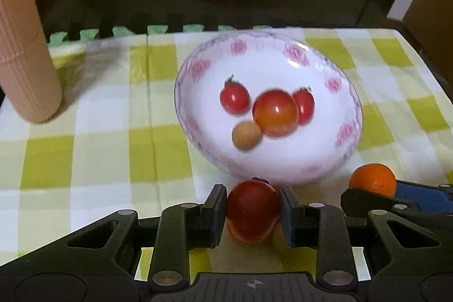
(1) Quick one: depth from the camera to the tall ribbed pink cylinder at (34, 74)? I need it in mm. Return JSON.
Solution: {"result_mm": 190}
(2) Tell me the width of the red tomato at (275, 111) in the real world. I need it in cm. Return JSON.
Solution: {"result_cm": 3.8}
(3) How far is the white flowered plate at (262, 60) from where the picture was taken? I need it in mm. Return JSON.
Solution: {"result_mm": 317}
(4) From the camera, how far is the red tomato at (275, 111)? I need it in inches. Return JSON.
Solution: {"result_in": 9.7}
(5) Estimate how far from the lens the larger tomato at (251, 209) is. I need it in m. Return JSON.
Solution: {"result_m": 0.136}
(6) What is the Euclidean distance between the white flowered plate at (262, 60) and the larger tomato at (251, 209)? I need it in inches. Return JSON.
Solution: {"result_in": 8.4}
